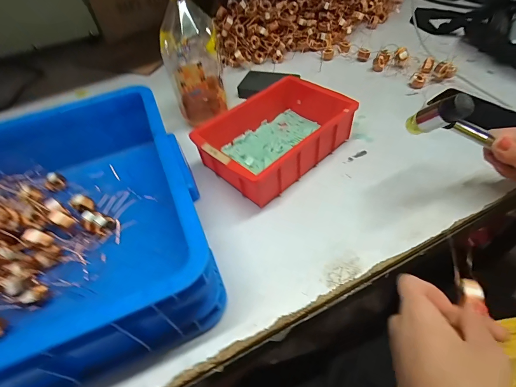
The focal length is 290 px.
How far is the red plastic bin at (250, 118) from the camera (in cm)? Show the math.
Edge pixels: (219, 176), (328, 89)
Physical size ≈ 19.8 cm
Size in the image = √((328 − 219)² + (176 − 89)²) = 139 px
Distance from the camera = focal length × physical size ÷ size in the image = 290 × 19.8 ÷ 139 = 41.3 cm
